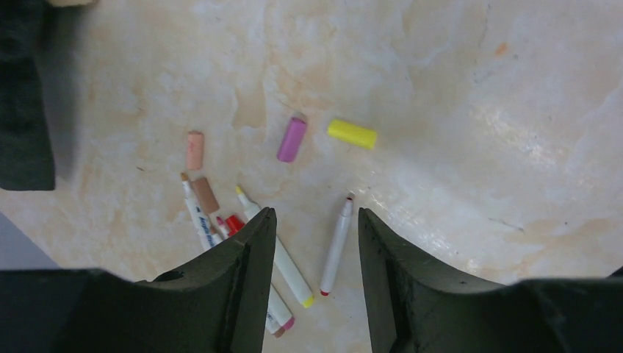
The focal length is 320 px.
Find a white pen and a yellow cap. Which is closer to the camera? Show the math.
White pen: pixel (340, 232), depth: about 23.0 cm
Yellow cap: pixel (344, 132), depth: about 20.3 cm
Depths: 20.3 < 23.0
Closer: yellow cap
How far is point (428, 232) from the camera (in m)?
0.210
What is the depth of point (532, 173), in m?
0.179
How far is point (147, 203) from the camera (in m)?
0.301
